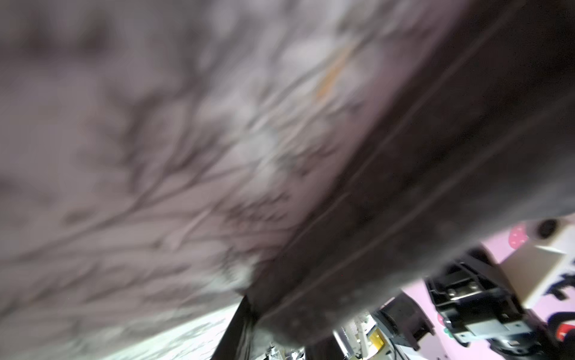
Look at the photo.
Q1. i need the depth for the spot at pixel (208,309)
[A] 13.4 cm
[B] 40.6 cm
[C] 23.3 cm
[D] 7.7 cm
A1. [D]

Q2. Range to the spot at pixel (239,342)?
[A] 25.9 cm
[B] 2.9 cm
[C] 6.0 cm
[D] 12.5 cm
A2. [C]

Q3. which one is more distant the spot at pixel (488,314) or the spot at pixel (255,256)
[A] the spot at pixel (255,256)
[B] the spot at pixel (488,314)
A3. [B]

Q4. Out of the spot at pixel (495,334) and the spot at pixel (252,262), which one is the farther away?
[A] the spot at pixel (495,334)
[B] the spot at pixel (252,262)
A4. [A]

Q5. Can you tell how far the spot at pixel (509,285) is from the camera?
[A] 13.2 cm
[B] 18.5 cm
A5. [B]

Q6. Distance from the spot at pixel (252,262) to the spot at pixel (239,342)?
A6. 2.2 cm

